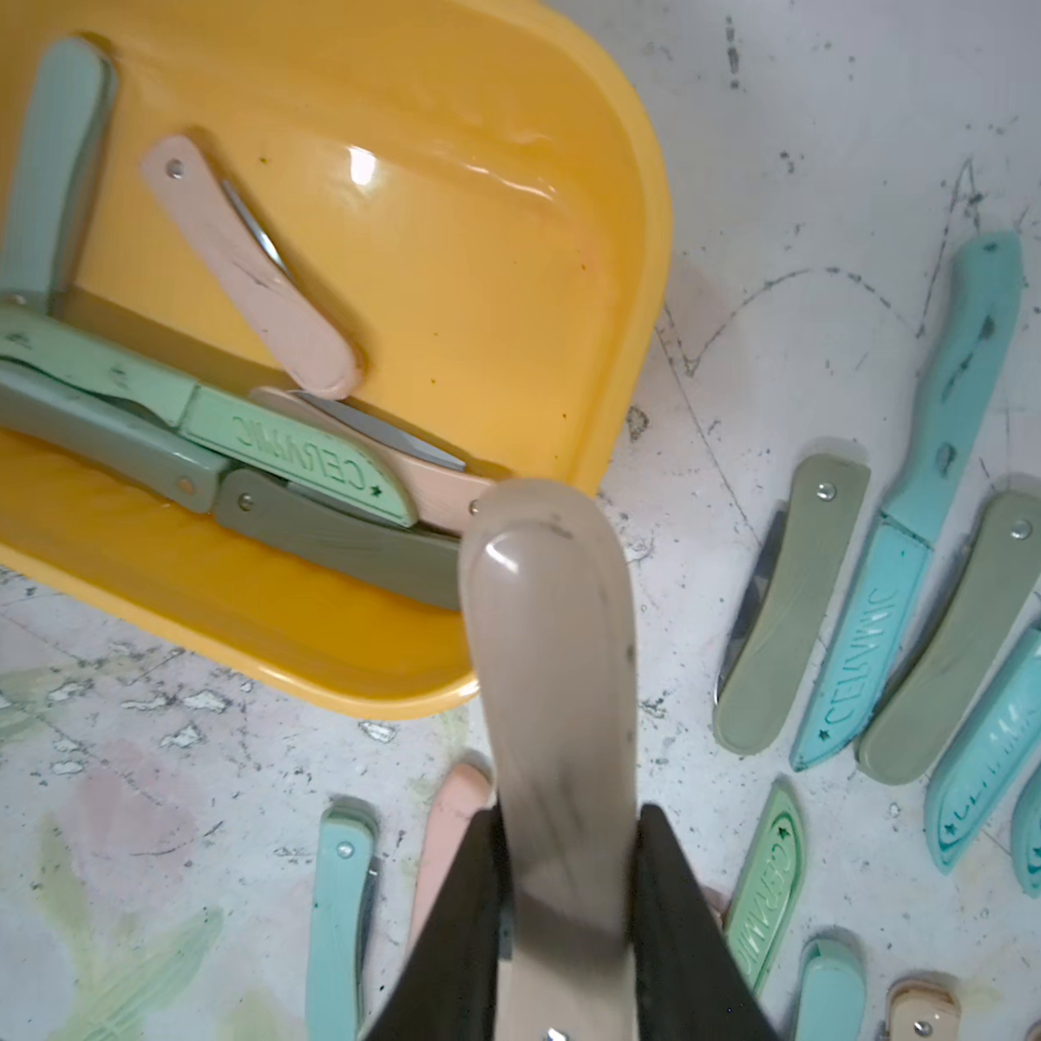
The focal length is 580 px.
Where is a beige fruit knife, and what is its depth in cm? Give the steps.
Location: (545, 579)
Edges: (494, 765), (634, 756)
Apparent span = √((634 - 494)² + (765 - 756)²) = 140 px
Physical span ≈ 2.0 cm
Depth = focal length × physical span / apparent span = 580 × 2.0 / 140 = 8.3 cm
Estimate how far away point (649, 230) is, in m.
0.129
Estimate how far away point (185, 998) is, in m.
0.252
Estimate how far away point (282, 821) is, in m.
0.236
